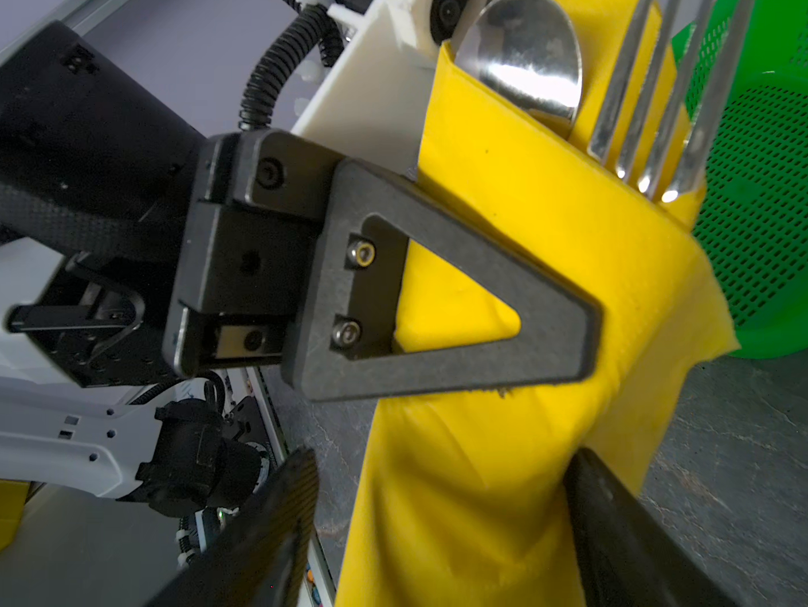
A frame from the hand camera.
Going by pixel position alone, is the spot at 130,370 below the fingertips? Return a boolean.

False.

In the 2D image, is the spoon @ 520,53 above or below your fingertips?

The spoon @ 520,53 appears above the fingertips in the 2D image.

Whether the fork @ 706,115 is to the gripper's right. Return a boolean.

true

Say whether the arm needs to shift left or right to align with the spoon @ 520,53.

It's right for the spoon @ 520,53.

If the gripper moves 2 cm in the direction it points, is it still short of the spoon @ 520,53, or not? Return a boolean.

true

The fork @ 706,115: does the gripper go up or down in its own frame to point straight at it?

Shift up.

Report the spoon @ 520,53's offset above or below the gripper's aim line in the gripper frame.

Shift 8.5 cm up.

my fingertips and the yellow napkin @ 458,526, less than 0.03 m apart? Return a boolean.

true

